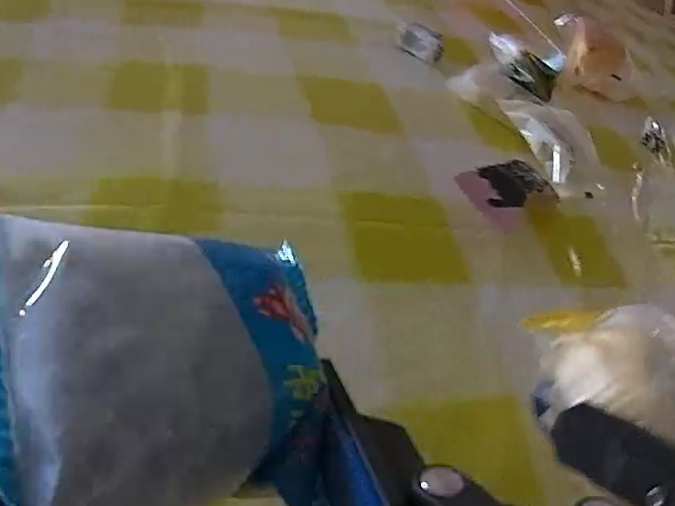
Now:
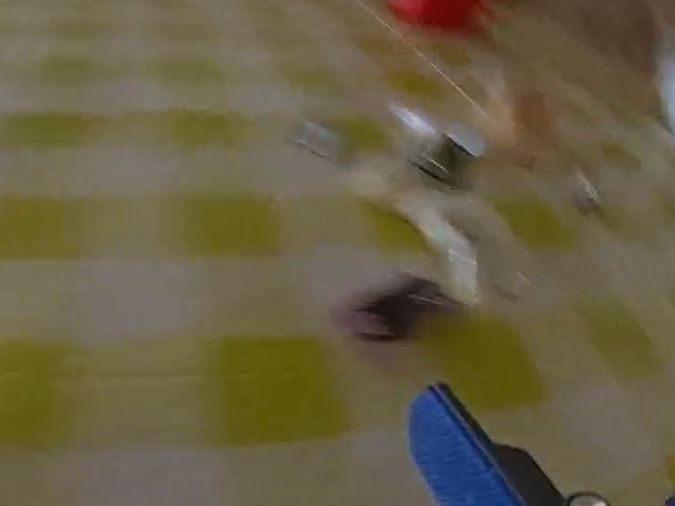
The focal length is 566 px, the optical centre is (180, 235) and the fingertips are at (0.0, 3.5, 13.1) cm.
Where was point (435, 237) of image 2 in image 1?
[533, 137]
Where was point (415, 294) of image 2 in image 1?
[523, 173]
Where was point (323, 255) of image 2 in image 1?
[433, 137]
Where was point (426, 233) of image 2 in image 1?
[524, 132]
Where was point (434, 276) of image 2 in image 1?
[536, 167]
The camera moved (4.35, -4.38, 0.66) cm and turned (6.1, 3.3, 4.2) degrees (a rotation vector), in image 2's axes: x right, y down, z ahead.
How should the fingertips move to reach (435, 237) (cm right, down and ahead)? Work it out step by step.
Same point in image 1: (533, 137)
Lens distortion: too large to triangulate
Depth ≈ 31.4 cm
Right of the camera ≈ 15.2 cm
Down from the camera ≈ 0.2 cm
Offset = (right, down, depth) − fingertips = (15.2, 0.2, 31.4) − (0.0, 3.5, 13.1) = (15.2, -3.3, 18.3) cm
Between the fingers? no
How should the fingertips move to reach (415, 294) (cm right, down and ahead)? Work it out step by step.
Same point in image 1: (523, 173)
Lens distortion: too large to triangulate
Depth ≈ 25.9 cm
Right of the camera ≈ 11.5 cm
Down from the camera ≈ 2.9 cm
Offset = (right, down, depth) − fingertips = (11.5, 2.9, 25.9) − (0.0, 3.5, 13.1) = (11.5, -0.6, 12.8) cm
Between the fingers? no
